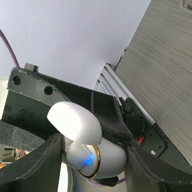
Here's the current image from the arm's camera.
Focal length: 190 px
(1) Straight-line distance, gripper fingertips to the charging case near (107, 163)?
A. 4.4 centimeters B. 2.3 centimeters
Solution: A
